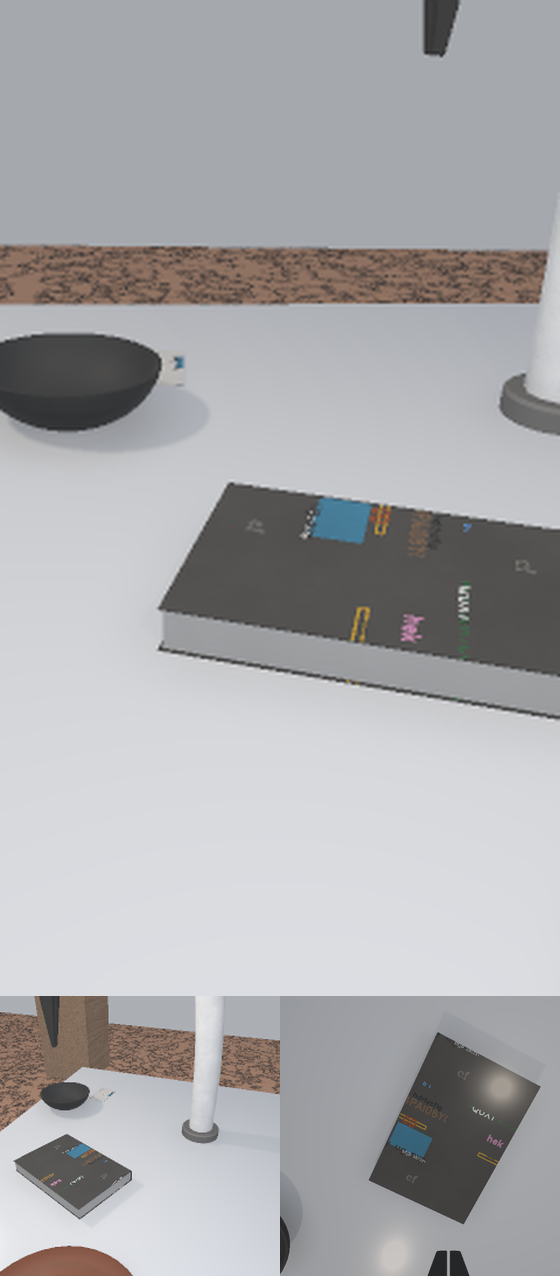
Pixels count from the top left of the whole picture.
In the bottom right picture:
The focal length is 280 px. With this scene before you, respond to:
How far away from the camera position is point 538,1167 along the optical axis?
14.38 inches

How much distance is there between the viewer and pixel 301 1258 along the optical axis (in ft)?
1.39

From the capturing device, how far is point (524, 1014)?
33.3 centimetres

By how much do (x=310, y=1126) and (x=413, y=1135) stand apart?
14.1 cm

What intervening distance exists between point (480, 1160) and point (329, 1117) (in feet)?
0.66

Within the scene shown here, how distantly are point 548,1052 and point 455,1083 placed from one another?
12.4cm

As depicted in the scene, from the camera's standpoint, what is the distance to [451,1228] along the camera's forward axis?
393mm

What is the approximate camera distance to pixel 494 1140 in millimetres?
340

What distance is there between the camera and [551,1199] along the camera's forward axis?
371 millimetres

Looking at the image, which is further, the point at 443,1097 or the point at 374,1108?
the point at 374,1108

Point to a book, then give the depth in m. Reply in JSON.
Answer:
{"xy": [453, 1129], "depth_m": 0.343}

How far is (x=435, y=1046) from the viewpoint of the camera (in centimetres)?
32.7

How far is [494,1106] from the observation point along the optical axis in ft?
1.09

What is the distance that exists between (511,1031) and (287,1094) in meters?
0.29

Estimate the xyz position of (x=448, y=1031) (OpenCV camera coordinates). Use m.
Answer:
(0.035, -0.128, 0.346)

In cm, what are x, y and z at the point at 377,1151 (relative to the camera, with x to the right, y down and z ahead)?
(-5.6, 2.0, 38.3)
